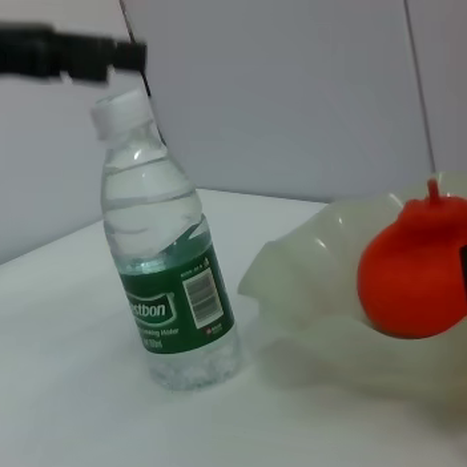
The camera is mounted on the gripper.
| the orange @ (x=421, y=274) distance to camera | 0.448 metres |
| the bottle @ (x=166, y=266) measured width | 0.060 metres |
| the bottle @ (x=166, y=266) depth | 0.460 metres |
| the bottle @ (x=166, y=266) length | 0.177 metres |
